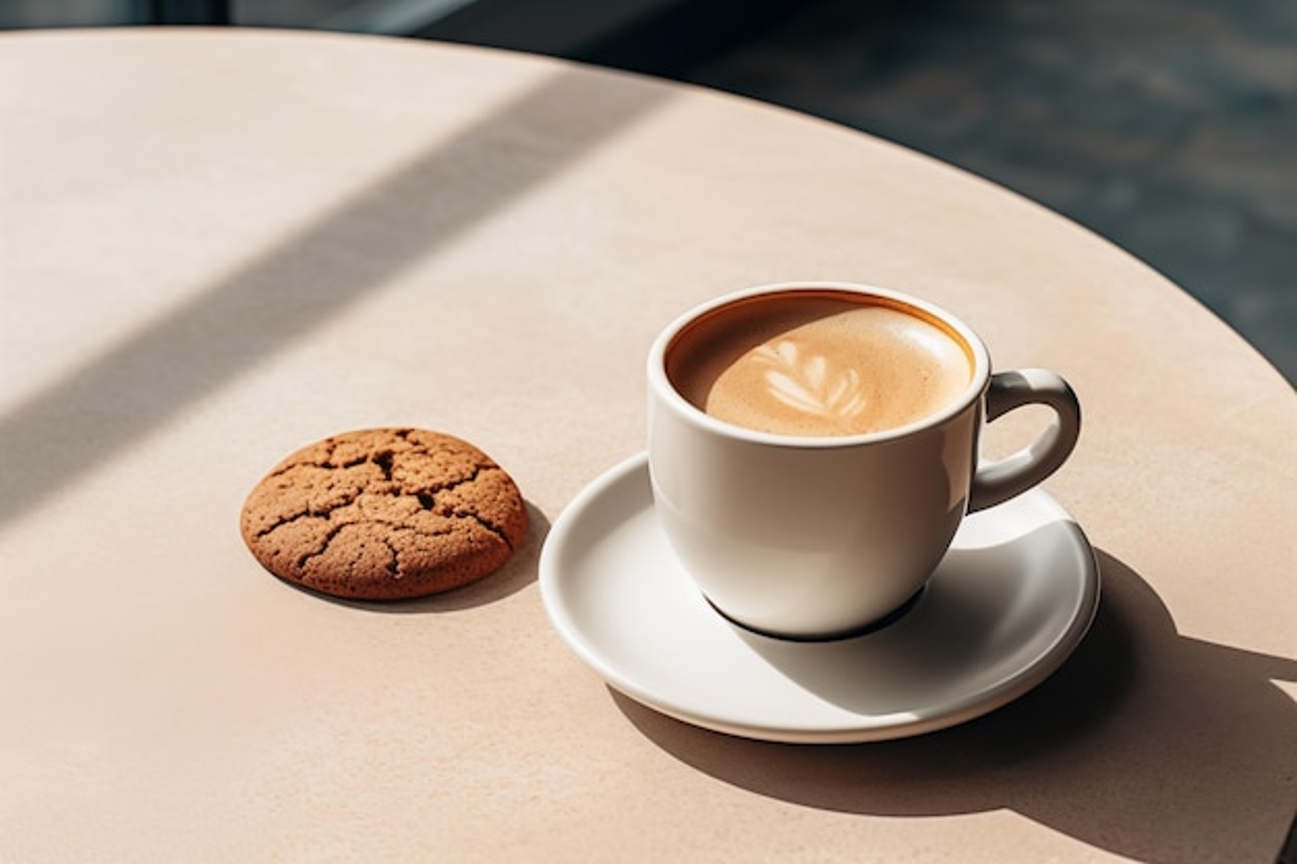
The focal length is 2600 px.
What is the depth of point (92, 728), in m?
0.676
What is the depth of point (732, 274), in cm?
90.6
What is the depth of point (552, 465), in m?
0.790
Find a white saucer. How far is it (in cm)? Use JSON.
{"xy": [836, 680], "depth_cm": 68.1}
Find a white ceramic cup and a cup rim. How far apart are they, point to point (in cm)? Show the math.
White ceramic cup: at (836, 490), depth ≈ 65.7 cm
Cup rim: at (815, 442), depth ≈ 65.2 cm
Difference across the image ≈ 1.3 cm
Depth difference = 65.7 - 65.2 = 0.5 cm
Total distance = √(difference across the image² + depth difference²) = √(1.3² + 0.5²) = 1.4 cm
